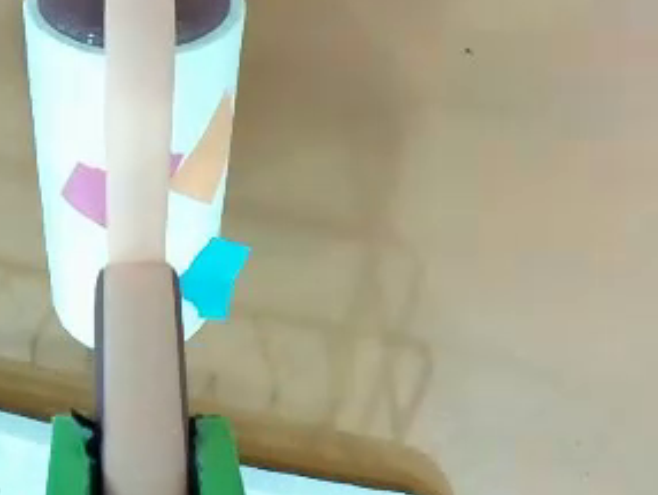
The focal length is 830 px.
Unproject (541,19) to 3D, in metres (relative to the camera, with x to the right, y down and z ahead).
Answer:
(0.059, -0.061, 0.216)

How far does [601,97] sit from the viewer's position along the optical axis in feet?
0.756

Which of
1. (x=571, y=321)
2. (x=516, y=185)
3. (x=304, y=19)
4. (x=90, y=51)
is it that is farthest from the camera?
(x=571, y=321)

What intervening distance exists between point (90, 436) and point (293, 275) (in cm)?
16.4

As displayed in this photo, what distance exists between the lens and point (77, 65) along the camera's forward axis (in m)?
0.149

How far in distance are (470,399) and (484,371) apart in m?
0.017

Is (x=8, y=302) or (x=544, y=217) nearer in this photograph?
(x=544, y=217)

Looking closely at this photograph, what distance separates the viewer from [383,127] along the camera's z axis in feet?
0.802

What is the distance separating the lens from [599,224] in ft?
0.857

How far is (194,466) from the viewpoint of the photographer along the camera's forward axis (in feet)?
0.404

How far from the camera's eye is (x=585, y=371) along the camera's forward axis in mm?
307

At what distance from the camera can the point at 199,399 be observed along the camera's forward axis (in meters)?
0.336

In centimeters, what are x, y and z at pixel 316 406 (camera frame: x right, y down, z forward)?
(-0.4, 6.5, 33.5)

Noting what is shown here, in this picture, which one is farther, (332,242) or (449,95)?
(332,242)

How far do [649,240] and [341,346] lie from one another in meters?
0.119

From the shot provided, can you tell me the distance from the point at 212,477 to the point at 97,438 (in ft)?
0.068

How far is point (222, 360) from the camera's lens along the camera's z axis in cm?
32.0

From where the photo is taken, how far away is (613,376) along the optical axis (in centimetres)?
30.8

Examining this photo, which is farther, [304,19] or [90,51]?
[304,19]

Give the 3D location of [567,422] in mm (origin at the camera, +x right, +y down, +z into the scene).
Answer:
(100, 71, 329)

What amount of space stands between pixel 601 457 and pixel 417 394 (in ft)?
0.304

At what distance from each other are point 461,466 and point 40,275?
0.197 m

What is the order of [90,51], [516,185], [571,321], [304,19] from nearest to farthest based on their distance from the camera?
[90,51], [304,19], [516,185], [571,321]
